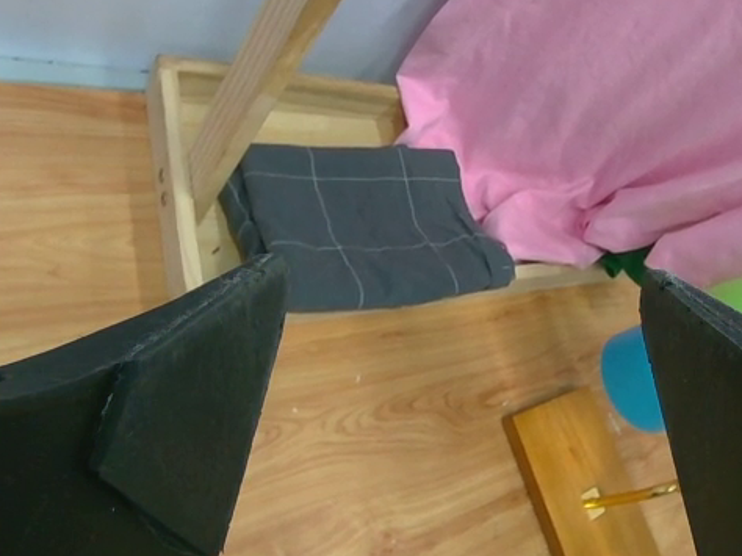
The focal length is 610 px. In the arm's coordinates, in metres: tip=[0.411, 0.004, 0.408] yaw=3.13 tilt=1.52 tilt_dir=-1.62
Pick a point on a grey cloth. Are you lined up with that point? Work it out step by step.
Grey cloth: at (374, 227)
Spot straight below the gripper: (163, 506)
Gap right in the picture ~ 0.110 m
Gap up in the picture ~ 0.244 m
Picture right, in the arm's axes = (cos(yaw), sin(yaw)) = (cos(3.13), sin(3.13)) = (-1.000, 0.012)
Picture up, in the arm's axes = (-sin(yaw), cos(yaw)) = (-0.012, -1.000)
Move = gap right * picture right + gap up * picture up = 0.110 * (-1.000, 0.012) + 0.244 * (-0.012, -1.000) = (-0.113, -0.243) m
Goal = tip + move = (0.411, 0.004) + (-0.113, -0.243) = (0.298, -0.239) m
Length of the move = sqrt((-0.113)**2 + (-0.243)**2) = 0.268 m
Lined up (within 0.02 m)? 0.268 >= 0.02, so no
